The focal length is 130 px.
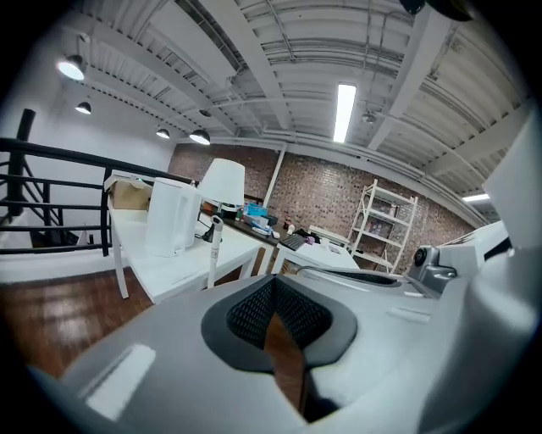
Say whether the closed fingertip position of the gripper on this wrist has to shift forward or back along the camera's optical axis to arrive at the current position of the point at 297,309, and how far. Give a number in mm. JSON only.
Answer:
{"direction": "back", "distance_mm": 30}

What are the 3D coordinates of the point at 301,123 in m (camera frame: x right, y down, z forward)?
(0.718, -2.142, 2.595)

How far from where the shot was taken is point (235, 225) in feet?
3.192

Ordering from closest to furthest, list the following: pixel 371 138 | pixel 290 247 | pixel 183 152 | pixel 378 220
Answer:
pixel 290 247 < pixel 371 138 < pixel 378 220 < pixel 183 152

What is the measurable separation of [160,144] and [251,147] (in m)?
3.958

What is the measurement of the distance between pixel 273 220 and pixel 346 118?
168.2 cm

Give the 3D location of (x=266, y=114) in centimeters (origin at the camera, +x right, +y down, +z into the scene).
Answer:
(-12.0, -241.2, 264.1)

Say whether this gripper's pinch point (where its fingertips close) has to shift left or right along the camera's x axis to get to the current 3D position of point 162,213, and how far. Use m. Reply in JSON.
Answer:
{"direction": "left", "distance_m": 0.316}

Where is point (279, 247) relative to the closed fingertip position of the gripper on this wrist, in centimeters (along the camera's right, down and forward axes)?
(4.8, 16.7, 71.3)

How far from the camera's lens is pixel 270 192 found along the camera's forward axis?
3.205m

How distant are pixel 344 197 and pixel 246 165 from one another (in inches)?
107.84

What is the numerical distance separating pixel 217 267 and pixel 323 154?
3299 millimetres

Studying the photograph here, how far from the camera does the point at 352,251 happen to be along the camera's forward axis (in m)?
2.092

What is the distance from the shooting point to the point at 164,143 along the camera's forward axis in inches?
155.21

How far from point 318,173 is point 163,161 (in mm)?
5961

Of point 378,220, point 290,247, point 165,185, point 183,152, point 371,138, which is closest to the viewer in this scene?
point 165,185

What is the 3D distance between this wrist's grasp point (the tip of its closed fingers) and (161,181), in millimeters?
389

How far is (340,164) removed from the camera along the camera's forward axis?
8.965ft

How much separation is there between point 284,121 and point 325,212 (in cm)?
221.6

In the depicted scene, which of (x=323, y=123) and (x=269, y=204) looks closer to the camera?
(x=323, y=123)

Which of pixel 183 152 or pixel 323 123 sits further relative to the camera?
pixel 183 152

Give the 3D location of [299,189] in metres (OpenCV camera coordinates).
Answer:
(0.685, -0.612, 3.053)

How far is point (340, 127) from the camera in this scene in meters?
1.555

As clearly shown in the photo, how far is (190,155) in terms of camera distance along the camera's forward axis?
169.16 inches

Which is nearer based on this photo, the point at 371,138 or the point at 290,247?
the point at 290,247

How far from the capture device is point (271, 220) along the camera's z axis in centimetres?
143.5

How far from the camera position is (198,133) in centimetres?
234.3
